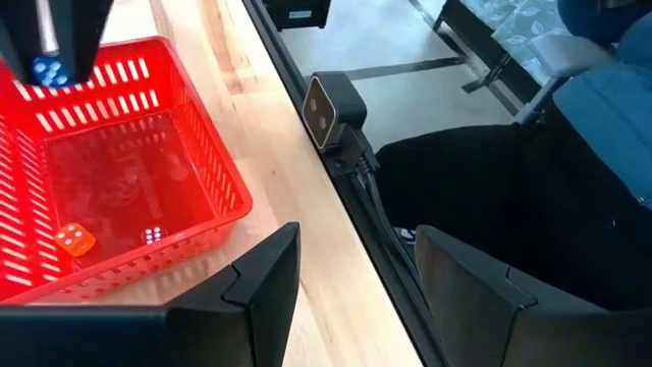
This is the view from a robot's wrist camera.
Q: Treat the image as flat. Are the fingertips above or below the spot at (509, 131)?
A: Below
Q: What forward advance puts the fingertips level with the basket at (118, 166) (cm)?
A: 12.4 centimetres
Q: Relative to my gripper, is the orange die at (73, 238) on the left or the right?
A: Left
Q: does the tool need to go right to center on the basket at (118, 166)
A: No
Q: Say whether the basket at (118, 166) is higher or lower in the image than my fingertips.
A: Higher
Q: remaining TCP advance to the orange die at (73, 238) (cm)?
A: 6.9 centimetres
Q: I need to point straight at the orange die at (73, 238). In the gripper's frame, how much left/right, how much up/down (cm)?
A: Left by 15.6 centimetres, then down by 3.7 centimetres
